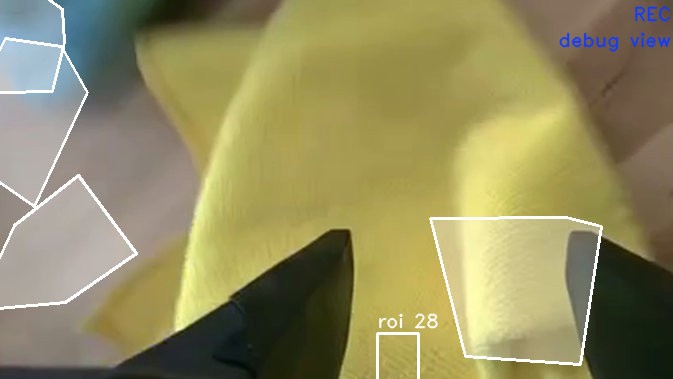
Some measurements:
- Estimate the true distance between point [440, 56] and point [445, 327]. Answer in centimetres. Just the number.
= 8.2
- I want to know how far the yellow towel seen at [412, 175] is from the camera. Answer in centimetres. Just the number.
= 17.4
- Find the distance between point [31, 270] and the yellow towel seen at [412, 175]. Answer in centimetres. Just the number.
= 16.4
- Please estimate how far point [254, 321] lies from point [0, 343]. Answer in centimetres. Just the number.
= 21.9
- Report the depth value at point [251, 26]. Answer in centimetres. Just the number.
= 19.4
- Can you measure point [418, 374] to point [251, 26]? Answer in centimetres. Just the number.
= 12.5
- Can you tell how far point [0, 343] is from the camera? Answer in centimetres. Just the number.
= 24.7
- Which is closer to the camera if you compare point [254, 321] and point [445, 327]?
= point [254, 321]
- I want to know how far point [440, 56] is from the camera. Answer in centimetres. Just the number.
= 16.8
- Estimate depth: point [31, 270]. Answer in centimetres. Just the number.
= 24.3
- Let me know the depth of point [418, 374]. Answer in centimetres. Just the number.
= 16.7
